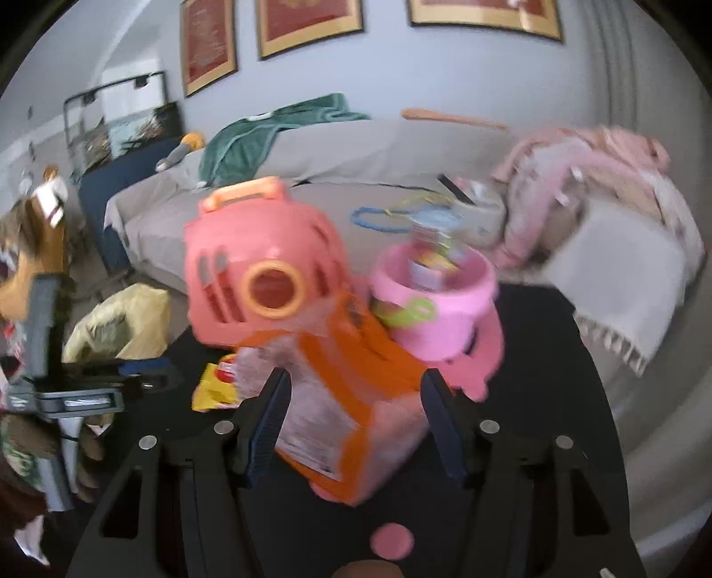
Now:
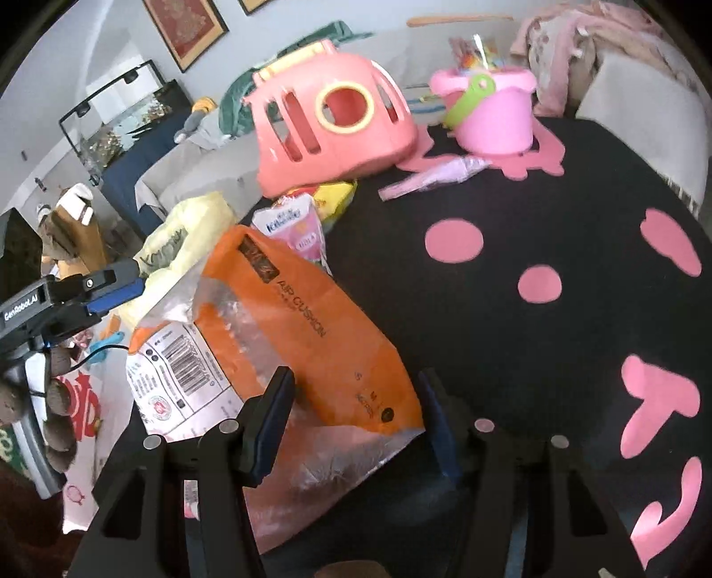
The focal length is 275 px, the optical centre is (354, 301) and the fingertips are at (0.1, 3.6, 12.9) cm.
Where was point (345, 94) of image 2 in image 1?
[274, 275]
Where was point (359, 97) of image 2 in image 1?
[287, 282]
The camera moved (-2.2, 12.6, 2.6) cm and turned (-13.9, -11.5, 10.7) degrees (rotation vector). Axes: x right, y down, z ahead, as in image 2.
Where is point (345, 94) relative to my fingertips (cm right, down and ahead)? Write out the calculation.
Same point in image 1: (274, 275)
Lens distortion: too large to triangulate
Depth by eye ≈ 21.0 cm
Right of the camera ≈ -0.8 cm
Down from the camera ≈ -20.1 cm
From the fingertips = (right, down, depth) - fingertips = (-0.8, -20.1, 21.0) - (0.1, 3.6, 12.9) = (-0.9, -23.7, 8.1) cm
Between the fingers? no
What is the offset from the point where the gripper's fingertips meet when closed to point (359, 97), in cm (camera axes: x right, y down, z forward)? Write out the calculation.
Same point in image 1: (287, 282)
Lens distortion: too large to triangulate
Depth by eye ≈ 21.4 cm
Right of the camera ≈ 0.5 cm
Down from the camera ≈ -20.0 cm
From the fingertips = (right, down, depth) - fingertips = (0.5, -20.0, 21.4) - (0.1, 3.6, 12.9) = (0.4, -23.6, 8.5) cm
Between the fingers? no
